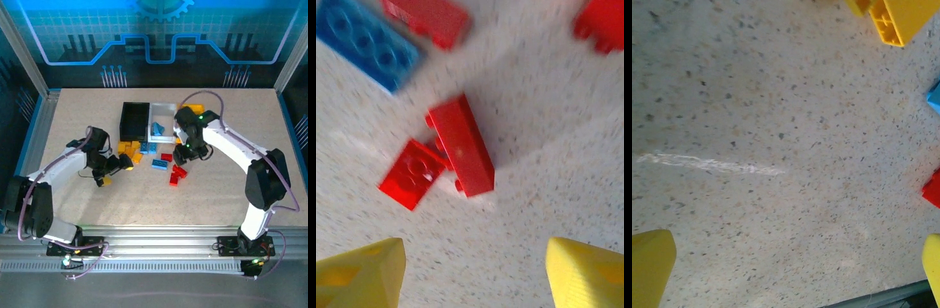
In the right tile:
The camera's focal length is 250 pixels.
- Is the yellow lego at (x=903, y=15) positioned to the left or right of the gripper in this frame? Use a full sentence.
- Compared with the jaws, the yellow lego at (x=903, y=15) is off to the right.
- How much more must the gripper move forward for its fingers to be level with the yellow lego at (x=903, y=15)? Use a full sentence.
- To be level with the yellow lego at (x=903, y=15), the gripper must still advance 7.5 cm.
